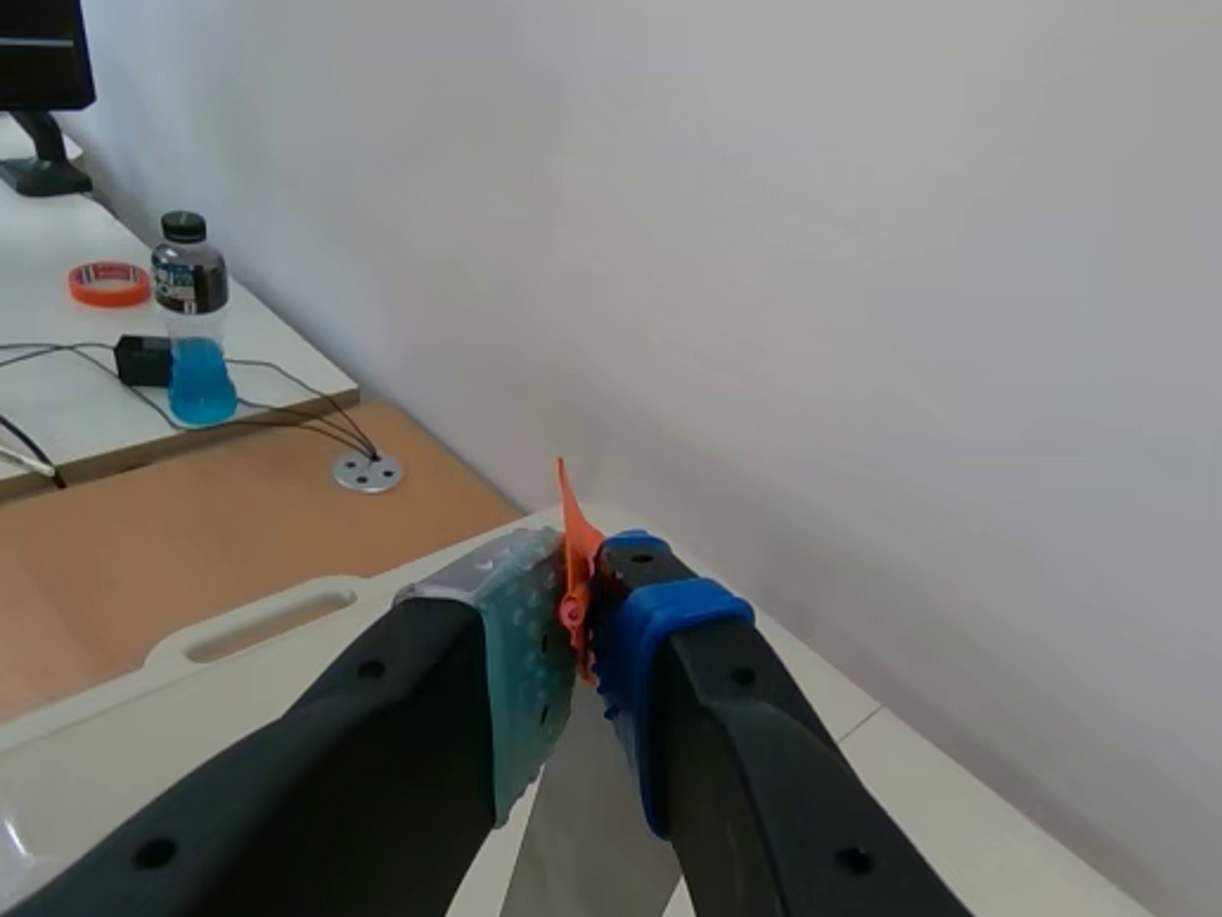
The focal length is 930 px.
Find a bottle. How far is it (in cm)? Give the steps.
Location: (190, 271)
Endpoints: (181, 211), (209, 422)
Size in pixels = √((209 − 181)² + (422 − 211)²) = 213 px
Physical size ≈ 22.2 cm
Depth = focal length × physical size / size in pixels = 930 × 22.2 / 213 = 96.9 cm
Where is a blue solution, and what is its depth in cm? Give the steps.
Location: (200, 389)
Endpoints: (202, 337), (202, 425)
Size in pixels = 425 − 337 = 88 px
Physical size ≈ 9.4 cm
Depth = focal length × physical size / size in pixels = 930 × 9.4 / 88 = 99.3 cm
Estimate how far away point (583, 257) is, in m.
0.83
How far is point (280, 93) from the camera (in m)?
1.05
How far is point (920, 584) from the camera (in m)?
0.71
